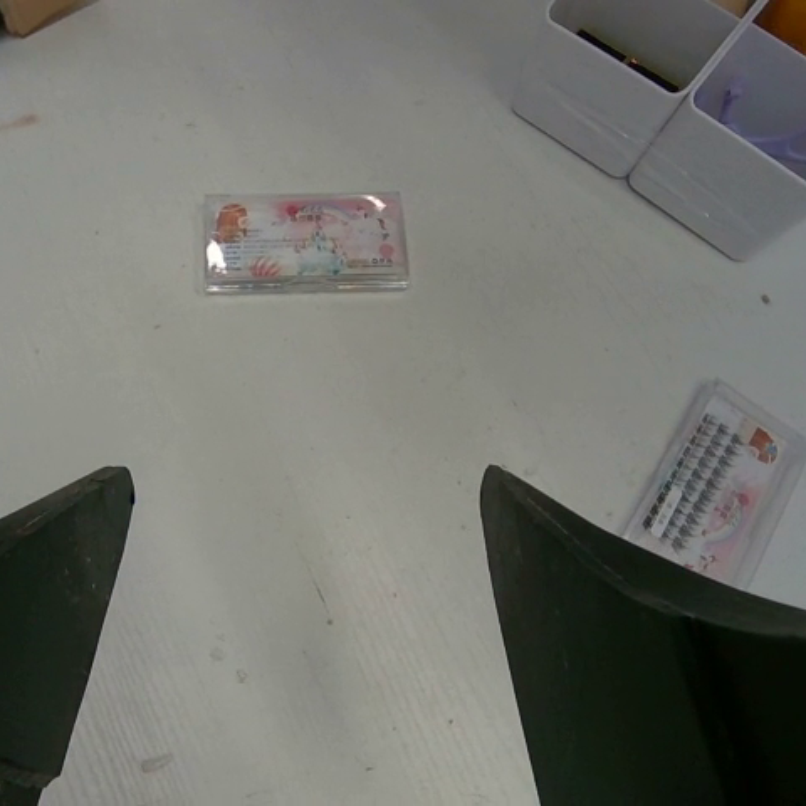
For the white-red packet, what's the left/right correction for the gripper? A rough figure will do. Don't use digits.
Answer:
two hundred twenty millimetres right
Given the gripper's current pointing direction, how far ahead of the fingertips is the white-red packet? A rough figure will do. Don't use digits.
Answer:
one hundred eighteen millimetres
